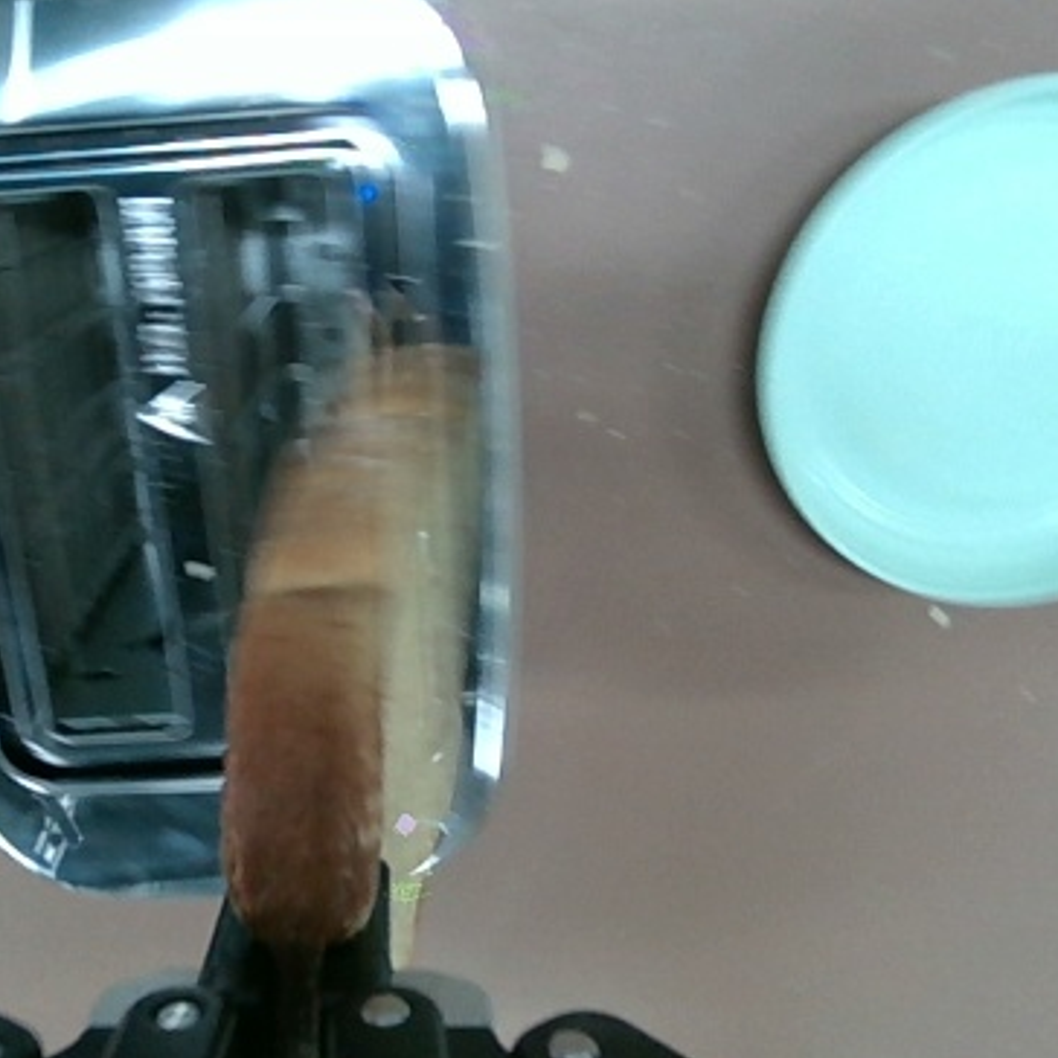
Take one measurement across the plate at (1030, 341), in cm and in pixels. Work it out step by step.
Physical size: about 20.2 cm
Opposite edges: (1028, 79), (1028, 603)
Size in pixels = 603 - 79 = 524 px
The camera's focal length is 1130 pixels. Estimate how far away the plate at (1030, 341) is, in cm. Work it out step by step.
Distance from the camera = focal length * physical size / size in pixels = 1130 * 20.2 / 524 = 43.6 cm
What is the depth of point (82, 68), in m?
0.238
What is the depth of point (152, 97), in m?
0.239
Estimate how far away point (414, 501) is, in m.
0.155
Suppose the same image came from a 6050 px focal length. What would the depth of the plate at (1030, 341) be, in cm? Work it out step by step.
Distance from the camera = focal length * physical size / size in pixels = 6050 * 20.2 / 524 = 233.2 cm
